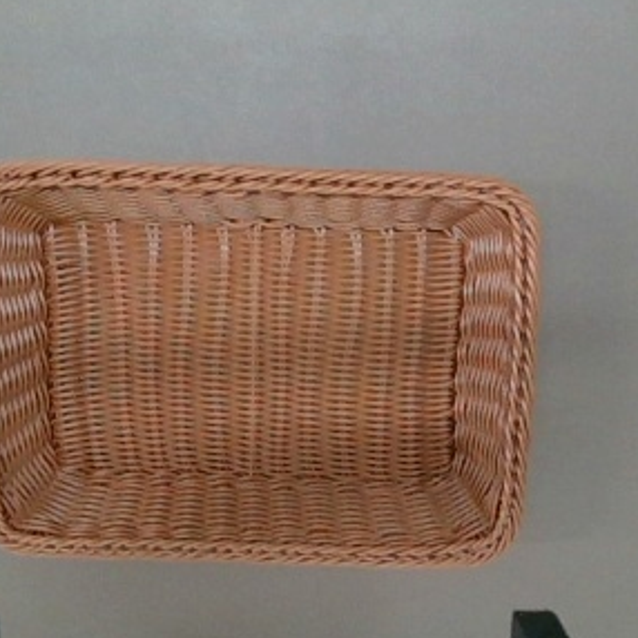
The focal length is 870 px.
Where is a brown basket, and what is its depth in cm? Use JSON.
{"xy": [228, 362], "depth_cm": 57.6}
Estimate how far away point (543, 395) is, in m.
0.579
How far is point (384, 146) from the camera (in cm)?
55.2
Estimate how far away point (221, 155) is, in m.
0.552
